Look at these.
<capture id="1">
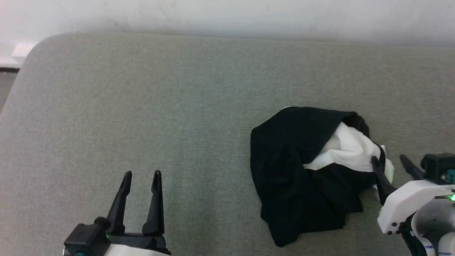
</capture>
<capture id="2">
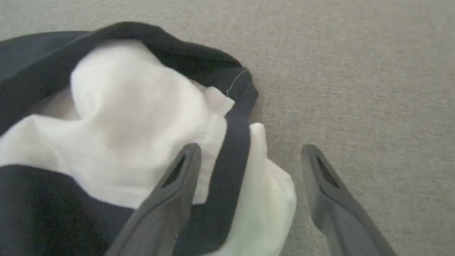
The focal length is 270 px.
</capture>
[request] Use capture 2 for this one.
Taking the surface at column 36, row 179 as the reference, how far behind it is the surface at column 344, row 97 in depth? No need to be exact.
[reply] 86 mm
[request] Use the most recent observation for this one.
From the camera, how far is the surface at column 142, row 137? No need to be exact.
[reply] 113 mm
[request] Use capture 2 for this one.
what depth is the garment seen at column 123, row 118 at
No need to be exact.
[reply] 112 mm
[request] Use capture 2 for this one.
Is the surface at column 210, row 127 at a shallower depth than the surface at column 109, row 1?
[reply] yes
